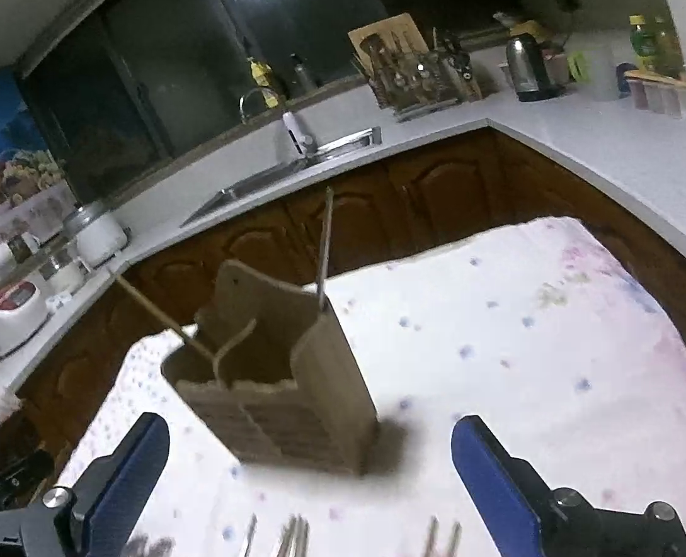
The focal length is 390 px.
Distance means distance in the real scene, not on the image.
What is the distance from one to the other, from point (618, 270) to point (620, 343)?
0.117 meters

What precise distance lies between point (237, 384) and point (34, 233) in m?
1.966

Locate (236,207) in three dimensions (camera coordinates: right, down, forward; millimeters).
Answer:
(-337, -232, 1200)

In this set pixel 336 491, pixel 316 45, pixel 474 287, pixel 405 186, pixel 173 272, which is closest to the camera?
pixel 336 491

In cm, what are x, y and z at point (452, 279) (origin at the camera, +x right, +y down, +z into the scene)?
(13.5, -0.1, 46.3)

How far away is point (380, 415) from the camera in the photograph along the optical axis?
0.334 meters

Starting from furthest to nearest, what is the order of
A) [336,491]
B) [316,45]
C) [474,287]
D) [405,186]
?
[316,45] → [405,186] → [474,287] → [336,491]

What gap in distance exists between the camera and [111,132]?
5.627ft

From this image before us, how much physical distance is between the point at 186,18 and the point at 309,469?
6.511 feet

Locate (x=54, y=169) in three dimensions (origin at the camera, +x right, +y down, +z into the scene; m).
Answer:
(-1.628, -0.674, 1.714)

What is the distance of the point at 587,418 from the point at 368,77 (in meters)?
1.404

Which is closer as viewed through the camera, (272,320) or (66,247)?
(272,320)

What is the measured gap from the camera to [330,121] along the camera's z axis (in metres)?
1.547

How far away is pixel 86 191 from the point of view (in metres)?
1.851

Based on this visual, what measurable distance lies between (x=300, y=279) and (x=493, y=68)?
1.176 metres

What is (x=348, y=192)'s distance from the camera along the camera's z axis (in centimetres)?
115.4

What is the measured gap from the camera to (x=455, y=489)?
244mm

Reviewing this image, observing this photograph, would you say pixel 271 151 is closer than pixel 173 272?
No

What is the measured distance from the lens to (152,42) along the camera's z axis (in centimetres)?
151.4

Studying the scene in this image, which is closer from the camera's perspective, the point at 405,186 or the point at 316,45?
the point at 405,186

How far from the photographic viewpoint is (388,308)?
1.522ft

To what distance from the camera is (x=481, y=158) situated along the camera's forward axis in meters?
1.070

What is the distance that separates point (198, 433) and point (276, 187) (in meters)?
0.911
